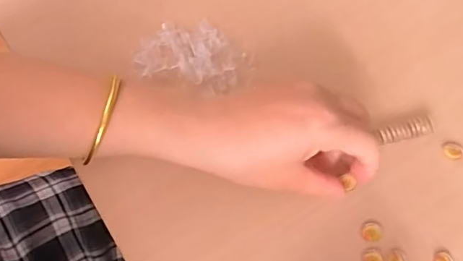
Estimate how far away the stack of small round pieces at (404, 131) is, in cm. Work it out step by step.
Edges: (375, 135), (432, 122)
Physical size ≈ 4.5 cm
Size in the image = √((432 − 375)² + (135 − 122)²) = 58 px
Focal length ≈ 490 px
Distance = focal length × physical size ÷ size in the image = 490 × 4.5 ÷ 58 = 38.0 cm
